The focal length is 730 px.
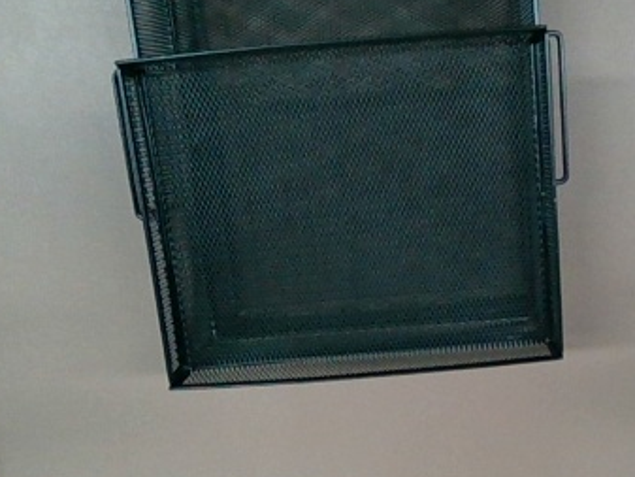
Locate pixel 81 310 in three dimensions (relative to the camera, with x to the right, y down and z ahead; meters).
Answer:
(-0.191, 0.059, 0.634)

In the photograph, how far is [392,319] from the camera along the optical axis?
0.55 metres

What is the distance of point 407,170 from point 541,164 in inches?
3.46

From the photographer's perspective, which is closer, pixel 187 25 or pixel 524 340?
pixel 524 340

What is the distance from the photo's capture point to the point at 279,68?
44.6 centimetres

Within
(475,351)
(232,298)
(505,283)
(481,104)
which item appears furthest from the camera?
(232,298)

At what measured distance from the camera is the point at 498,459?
604mm

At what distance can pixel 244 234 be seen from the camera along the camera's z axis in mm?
529

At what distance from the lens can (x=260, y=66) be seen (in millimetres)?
447

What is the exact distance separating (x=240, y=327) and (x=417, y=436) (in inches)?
7.02

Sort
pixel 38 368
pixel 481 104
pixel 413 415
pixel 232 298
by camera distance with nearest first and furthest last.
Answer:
pixel 481 104
pixel 232 298
pixel 413 415
pixel 38 368

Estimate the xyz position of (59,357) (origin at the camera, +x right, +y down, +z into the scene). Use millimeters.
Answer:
(-212, 100, 644)

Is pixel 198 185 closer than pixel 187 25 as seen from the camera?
Yes

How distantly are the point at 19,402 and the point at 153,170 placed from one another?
11.48 inches

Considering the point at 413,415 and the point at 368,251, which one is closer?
the point at 368,251

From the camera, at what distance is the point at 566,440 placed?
1.943 feet

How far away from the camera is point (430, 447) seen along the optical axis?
0.61 m

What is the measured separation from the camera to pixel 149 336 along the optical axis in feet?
2.07

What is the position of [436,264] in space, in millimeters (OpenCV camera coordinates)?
(87, 19, 526)

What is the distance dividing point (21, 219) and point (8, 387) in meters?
0.14

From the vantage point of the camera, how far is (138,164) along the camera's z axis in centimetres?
47.3

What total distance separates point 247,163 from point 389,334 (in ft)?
0.52

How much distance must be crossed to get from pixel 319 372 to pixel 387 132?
0.16m
